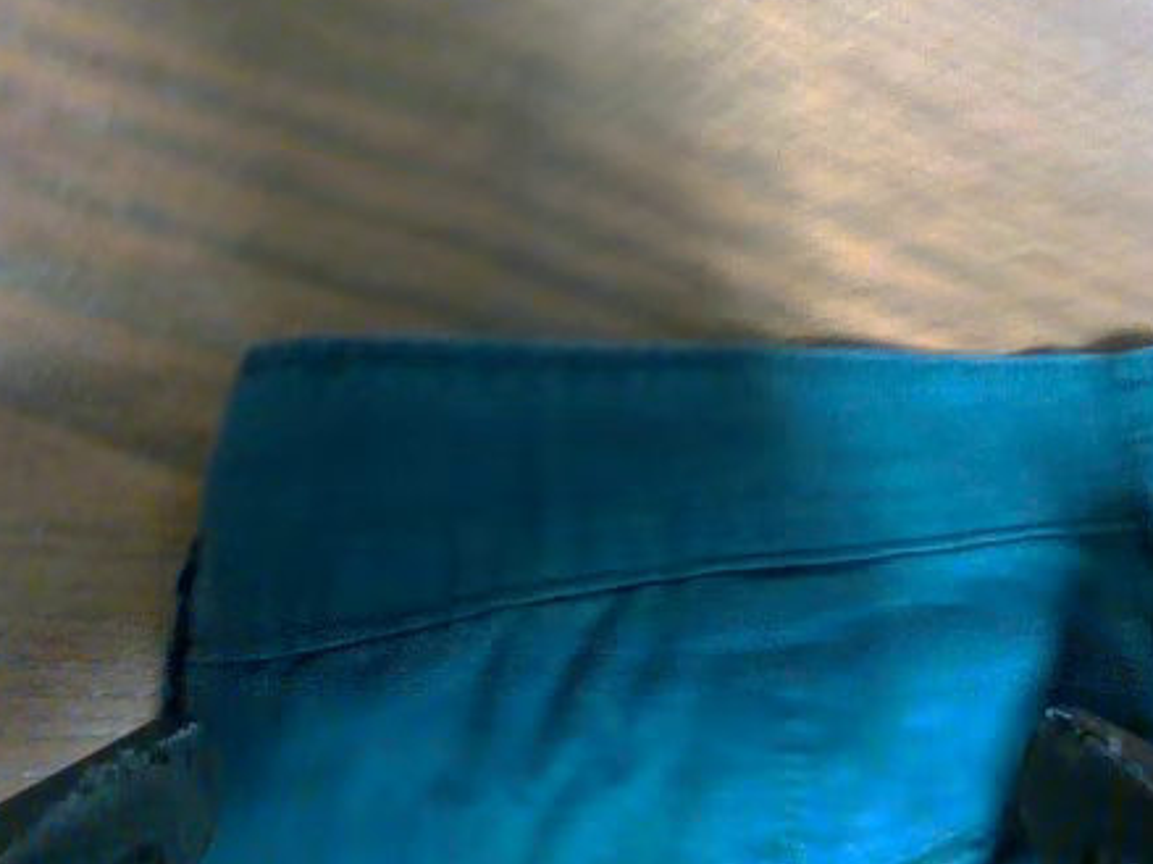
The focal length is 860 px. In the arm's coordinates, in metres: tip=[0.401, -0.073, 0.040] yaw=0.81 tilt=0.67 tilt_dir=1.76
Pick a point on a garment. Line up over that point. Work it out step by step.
Garment: pixel (650, 610)
Spot straight below the gripper: (497, 684)
Gap right in the image ~ 0.026 m
Gap up in the image ~ 0.011 m
Image right, in the arm's axes = (cos(yaw), sin(yaw)) = (cos(0.81), sin(0.81)) = (0.689, 0.724)
Image up, in the arm's axes = (-sin(yaw), cos(yaw)) = (-0.724, 0.689)
Move = gap right * image right + gap up * image up = 0.026 * (0.689, 0.724) + 0.011 * (-0.724, 0.689) = (0.010, 0.026) m
Goal = tip + move = (0.401, -0.073) + (0.010, 0.026) = (0.411, -0.047) m
Distance to move = sqrt(0.010**2 + 0.026**2) = 0.028 m
Lined up before moving (within 0.02 m)? 0.028 >= 0.02, so no
